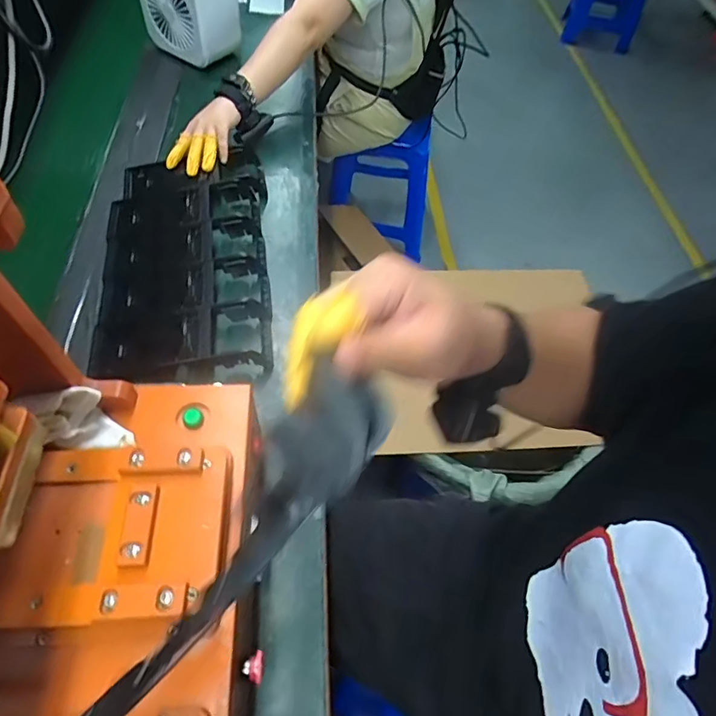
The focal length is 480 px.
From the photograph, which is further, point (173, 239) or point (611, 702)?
point (173, 239)

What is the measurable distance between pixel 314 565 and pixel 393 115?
4.465 feet

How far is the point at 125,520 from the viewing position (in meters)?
0.339

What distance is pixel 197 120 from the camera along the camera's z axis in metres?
0.767

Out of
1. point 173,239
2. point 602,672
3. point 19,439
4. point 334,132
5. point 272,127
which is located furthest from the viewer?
point 334,132

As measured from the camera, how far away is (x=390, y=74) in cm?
127.6

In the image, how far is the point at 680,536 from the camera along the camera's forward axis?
0.841 ft

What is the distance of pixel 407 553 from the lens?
1.688ft

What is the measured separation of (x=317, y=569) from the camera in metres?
0.474

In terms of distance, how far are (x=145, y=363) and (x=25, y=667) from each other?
12.49 inches

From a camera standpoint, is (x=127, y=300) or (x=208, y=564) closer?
(x=208, y=564)

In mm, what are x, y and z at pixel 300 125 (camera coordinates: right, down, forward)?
(-112, -450, 937)

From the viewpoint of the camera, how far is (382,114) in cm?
143.3

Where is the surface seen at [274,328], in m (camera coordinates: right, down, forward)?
(-0.113, -0.040, 0.652)

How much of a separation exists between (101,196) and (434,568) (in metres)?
0.724

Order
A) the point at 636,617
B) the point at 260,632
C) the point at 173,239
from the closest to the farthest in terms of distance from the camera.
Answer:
1. the point at 636,617
2. the point at 260,632
3. the point at 173,239

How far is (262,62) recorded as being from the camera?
3.389 ft

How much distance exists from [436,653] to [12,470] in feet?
1.385

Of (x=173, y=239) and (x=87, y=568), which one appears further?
(x=173, y=239)

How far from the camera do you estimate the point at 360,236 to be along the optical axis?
1581 mm

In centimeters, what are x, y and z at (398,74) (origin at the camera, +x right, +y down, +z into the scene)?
(10.8, -75.2, 128.2)

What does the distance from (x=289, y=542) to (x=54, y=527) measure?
0.207m

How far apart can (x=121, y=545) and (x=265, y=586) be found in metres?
0.173
